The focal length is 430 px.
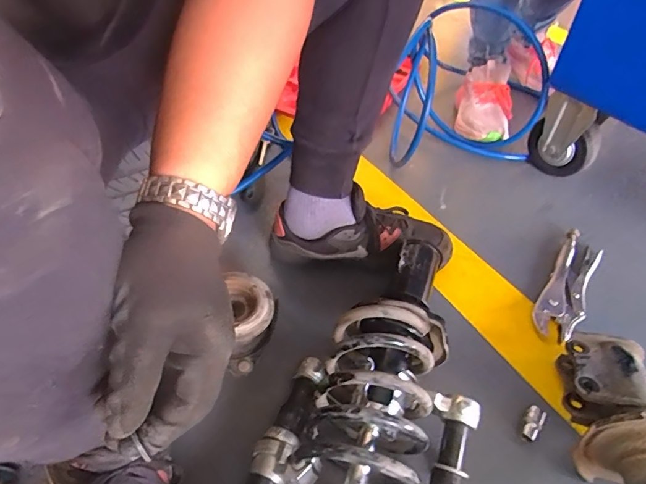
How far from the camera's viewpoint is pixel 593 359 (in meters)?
0.515

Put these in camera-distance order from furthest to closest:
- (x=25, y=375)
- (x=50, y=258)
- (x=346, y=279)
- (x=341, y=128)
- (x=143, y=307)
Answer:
(x=346, y=279)
(x=341, y=128)
(x=143, y=307)
(x=25, y=375)
(x=50, y=258)

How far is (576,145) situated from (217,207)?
74.7 centimetres

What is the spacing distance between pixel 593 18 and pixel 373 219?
0.442 metres

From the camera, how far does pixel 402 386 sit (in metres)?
0.424

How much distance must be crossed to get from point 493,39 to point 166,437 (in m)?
0.945

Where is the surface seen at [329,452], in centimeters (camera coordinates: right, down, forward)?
(0.6, 18.6, 37.9)

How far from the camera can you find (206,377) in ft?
0.811

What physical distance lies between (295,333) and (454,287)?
25.2 centimetres

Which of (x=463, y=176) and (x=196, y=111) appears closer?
(x=196, y=111)

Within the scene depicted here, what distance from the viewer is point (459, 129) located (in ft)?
3.069

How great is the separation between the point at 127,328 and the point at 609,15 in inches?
27.99

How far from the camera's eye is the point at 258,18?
0.297 metres

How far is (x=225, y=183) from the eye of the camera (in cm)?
28.8

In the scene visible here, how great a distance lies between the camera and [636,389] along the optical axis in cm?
47.4

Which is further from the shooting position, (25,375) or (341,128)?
(341,128)

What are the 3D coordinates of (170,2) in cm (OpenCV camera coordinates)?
(-13.8, -21.6, 38.7)

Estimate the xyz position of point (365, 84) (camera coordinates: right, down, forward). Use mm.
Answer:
(48, -182, 495)

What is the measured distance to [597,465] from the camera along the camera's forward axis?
0.459 meters

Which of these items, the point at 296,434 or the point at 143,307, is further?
the point at 296,434

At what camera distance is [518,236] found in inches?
29.28

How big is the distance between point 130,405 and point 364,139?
419 mm

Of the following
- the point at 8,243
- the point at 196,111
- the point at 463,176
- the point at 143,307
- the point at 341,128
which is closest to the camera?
the point at 8,243
